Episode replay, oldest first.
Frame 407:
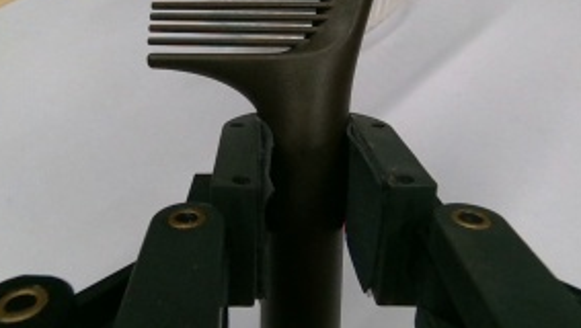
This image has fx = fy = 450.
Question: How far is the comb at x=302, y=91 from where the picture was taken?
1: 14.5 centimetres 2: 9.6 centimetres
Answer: 2

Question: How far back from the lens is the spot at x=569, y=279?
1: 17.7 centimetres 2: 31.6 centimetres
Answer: 1

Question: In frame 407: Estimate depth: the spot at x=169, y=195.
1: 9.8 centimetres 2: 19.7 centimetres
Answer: 2

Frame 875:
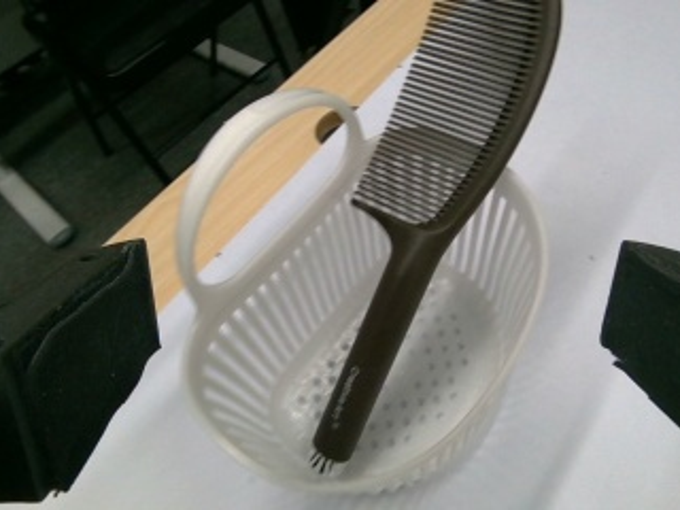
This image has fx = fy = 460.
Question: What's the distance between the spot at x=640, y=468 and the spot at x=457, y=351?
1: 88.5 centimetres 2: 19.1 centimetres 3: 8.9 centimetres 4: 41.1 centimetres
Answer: 3

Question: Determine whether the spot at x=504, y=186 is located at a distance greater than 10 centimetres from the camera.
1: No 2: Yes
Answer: 2

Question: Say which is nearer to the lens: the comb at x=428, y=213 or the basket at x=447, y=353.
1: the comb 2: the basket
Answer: 1

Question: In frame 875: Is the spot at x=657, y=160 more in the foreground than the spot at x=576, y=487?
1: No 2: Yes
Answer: 1

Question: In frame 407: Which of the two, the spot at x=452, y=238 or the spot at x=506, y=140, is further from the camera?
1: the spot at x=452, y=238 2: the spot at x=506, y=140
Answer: 2

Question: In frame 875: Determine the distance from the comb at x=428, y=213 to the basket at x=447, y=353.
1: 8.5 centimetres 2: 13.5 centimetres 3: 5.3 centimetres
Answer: 1

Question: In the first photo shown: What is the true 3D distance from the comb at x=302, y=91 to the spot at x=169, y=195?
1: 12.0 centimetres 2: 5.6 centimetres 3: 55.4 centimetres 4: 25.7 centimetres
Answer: 1

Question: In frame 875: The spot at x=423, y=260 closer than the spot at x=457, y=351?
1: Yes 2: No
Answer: 1

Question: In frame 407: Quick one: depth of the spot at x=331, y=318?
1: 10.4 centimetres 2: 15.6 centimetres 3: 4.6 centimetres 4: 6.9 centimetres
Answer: 1

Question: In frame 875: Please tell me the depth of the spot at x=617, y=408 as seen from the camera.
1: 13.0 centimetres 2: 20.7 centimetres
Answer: 2

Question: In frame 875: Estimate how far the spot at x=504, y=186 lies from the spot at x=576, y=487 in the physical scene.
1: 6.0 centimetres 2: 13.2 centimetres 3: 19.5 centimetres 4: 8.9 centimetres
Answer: 2

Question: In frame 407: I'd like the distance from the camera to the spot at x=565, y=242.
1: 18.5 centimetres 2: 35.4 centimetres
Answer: 1

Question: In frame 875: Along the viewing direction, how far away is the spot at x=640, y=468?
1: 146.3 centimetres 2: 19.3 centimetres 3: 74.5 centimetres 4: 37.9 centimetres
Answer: 2

